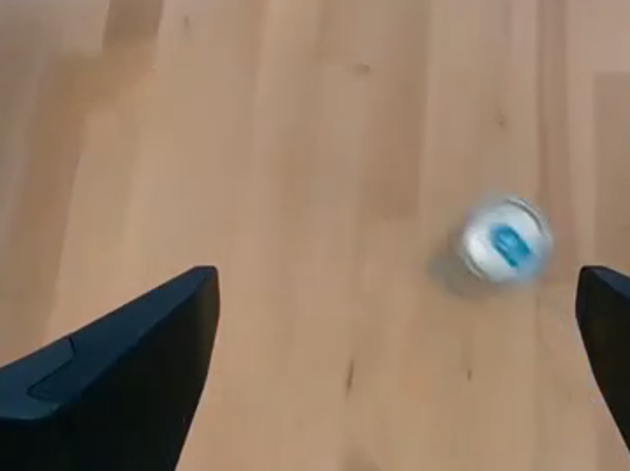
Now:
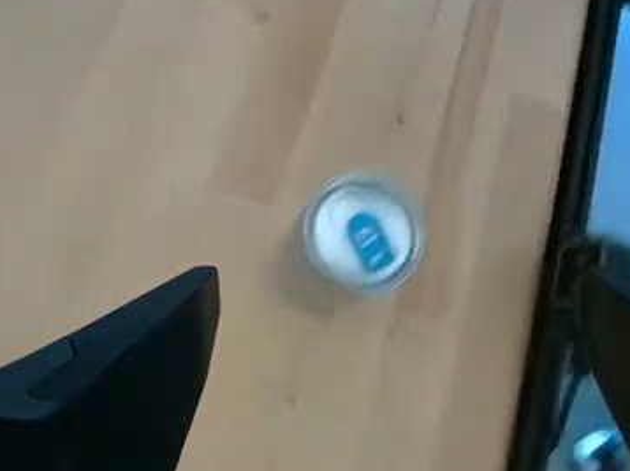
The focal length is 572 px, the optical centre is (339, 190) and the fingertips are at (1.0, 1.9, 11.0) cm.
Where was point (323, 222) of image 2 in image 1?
[471, 239]
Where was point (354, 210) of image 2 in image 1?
[492, 224]
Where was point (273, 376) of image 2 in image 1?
[451, 358]
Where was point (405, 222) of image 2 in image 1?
[532, 220]
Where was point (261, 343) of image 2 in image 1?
[436, 335]
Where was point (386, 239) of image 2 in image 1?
[522, 241]
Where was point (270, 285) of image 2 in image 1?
[432, 287]
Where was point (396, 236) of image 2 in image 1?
[529, 235]
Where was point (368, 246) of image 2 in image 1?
[510, 249]
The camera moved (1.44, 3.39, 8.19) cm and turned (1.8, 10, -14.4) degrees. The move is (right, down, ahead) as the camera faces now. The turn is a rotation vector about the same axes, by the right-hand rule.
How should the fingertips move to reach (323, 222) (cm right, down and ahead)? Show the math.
Same point in image 1: (471, 239)
Lens distortion: small
Without the rotation = (471, 239) rotated by (-1.8, -10, 14.4) degrees = (352, 274)
Shift in y = 274 − 222 = 52 px
Pixels from centre = 274 − 190 = 84 px
Depth = (focal length × move down − pixels from centre × move ahead) / shift = (572 × 3.39 − 84 × 8.19) / 52 = (1939.08 − 687.96) / 52 = 1251.12 / 52 = 24.1 cm
Right of the camera = (x − centre x) × depth / focal length = (323 − 339) × 24.1 / 572 = -0.7 cm
Down from the camera = (y − centre y) × depth / focal length = (222 − 190) × 24.1 / 572 = 1.3 cm
From the fingertips = (right, down, depth) − fingertips = (-0.7, 1.3, 24.1) − (1.0, 1.9, 11.0) = (-1.7, -0.6, 13.1) cm
Would the fingertips close on that exact spot? no
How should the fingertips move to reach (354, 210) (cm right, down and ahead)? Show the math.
Same point in image 1: (492, 224)
Lens distortion: small
Without the rotation = (492, 224) rotated by (-1.8, -10, 14.4) degrees = (375, 264)
Shift in y = 264 − 210 = 54 px
Pixels from centre = 264 − 190 = 74 px
Depth = (focal length × move down − pixels from centre × move ahead) / shift = (572 × 3.39 − 74 × 8.19) / 54 = (1939.08 − 606.06) / 54 = 1333.02 / 54 = 24.7 cm
Right of the camera = (x − centre x) × depth / focal length = (354 − 339) × 24.7 / 572 = 0.6 cm
Down from the camera = (y − centre y) × depth / focal length = (210 − 190) × 24.7 / 572 = 0.9 cm
From the fingertips = (right, down, depth) − fingertips = (0.6, 0.9, 24.7) − (1.0, 1.9, 11.0) = (-0.4, -1.0, 13.7) cm
Would the fingertips close on that exact spot? no
